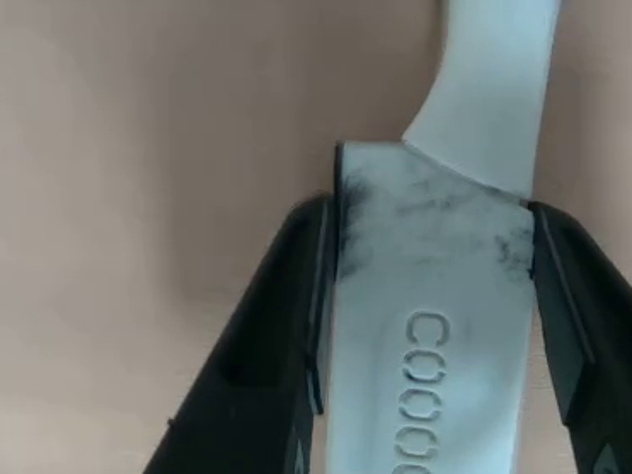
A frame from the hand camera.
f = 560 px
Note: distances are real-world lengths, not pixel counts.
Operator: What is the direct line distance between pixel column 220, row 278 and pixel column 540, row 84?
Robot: 103 mm.
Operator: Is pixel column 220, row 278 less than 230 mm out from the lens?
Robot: Yep.
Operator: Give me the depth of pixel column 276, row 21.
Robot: 157 mm.
